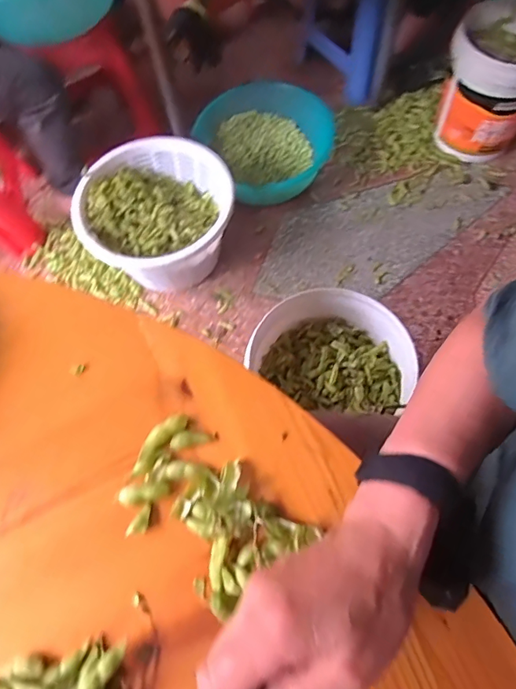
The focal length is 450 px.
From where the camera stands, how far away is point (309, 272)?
1328 millimetres

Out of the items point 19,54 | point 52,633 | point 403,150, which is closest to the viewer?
point 52,633

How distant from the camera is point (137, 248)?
1.158 metres

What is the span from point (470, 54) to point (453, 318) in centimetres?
70.0

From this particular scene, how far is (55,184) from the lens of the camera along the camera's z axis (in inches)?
50.02

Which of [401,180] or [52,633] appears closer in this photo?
[52,633]

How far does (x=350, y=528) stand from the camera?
261 millimetres

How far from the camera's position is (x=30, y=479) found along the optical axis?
36.1cm

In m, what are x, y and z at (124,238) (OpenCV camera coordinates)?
(-0.344, -0.271, 1.158)

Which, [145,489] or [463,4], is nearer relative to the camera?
[145,489]

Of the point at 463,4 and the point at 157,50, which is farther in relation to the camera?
the point at 463,4

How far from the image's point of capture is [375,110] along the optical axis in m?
1.540

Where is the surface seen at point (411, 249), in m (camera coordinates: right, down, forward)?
(0.453, -0.282, 1.334)

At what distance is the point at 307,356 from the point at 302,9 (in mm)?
1404

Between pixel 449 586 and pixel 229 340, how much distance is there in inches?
38.86

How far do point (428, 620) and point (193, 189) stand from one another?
120.9 centimetres

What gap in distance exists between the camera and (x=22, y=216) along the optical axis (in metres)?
1.296

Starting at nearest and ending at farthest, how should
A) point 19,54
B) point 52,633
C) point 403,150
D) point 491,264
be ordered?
point 52,633 < point 19,54 < point 491,264 < point 403,150

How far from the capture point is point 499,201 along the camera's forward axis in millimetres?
1422

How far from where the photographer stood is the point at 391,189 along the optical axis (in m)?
1.424

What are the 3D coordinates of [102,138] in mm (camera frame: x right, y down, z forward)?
(-567, -750, 1640)

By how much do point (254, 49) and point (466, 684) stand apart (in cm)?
180.5

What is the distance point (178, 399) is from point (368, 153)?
1.370 metres
